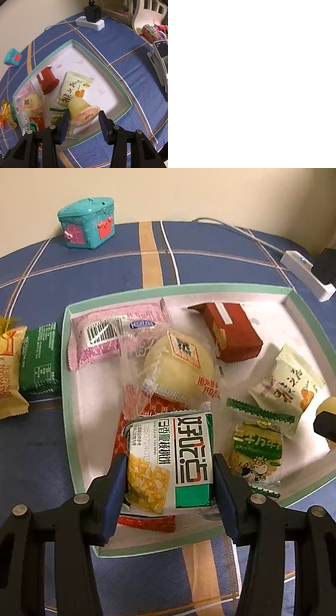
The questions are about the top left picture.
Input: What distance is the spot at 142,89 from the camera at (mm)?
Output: 153 mm.
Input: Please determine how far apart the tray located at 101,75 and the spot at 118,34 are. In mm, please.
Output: Best guess: 180 mm.
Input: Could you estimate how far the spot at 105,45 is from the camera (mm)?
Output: It's roughly 213 mm from the lens.
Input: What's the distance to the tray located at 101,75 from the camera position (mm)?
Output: Maybe 183 mm.
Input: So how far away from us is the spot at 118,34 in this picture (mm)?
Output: Estimated at 221 mm.
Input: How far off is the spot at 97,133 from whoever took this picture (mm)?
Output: That's 123 mm.
